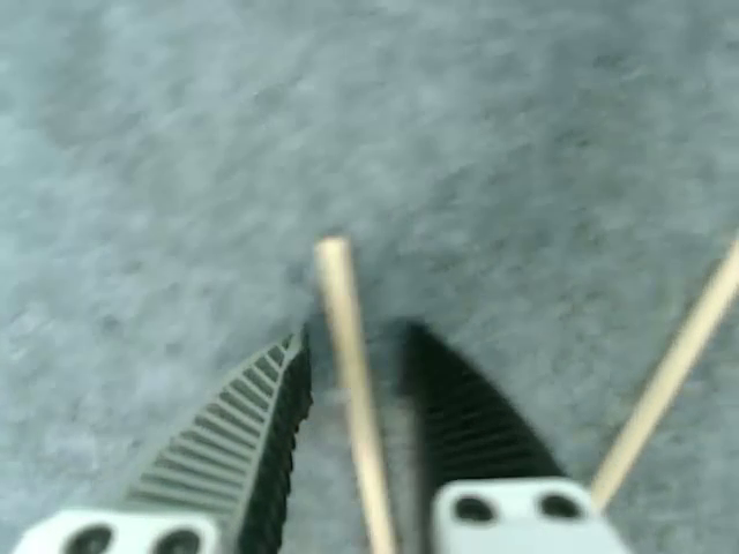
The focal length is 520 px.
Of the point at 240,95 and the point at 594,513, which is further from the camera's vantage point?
the point at 240,95

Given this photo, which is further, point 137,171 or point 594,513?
point 137,171

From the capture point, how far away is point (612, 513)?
0.144m

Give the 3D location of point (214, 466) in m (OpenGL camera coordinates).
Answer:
(-0.025, -0.031, -0.086)

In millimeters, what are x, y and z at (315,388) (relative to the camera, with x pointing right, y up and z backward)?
(-13, -27, -128)

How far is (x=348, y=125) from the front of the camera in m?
0.108

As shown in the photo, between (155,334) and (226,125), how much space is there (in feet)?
0.166

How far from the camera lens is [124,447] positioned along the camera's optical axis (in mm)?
130

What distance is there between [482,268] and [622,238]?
33 millimetres

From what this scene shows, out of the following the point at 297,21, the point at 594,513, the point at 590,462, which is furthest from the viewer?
the point at 590,462

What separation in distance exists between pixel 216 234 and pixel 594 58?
3.42 inches

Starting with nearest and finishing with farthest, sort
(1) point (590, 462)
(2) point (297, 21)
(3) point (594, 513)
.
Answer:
(3) point (594, 513) → (2) point (297, 21) → (1) point (590, 462)

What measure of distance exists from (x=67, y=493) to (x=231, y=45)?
4.60 inches

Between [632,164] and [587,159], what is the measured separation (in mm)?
10

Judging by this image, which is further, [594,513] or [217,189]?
[217,189]

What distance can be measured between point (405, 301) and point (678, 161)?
67mm

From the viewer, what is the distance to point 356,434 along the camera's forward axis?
0.131 meters

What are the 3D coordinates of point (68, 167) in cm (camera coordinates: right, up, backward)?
(-6.2, 2.3, -10.8)

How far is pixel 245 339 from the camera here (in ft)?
0.402

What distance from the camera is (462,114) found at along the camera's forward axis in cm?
10.8

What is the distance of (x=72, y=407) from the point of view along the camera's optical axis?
0.126 meters

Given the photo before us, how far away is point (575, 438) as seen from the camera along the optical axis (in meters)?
0.136

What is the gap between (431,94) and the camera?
10.7 cm
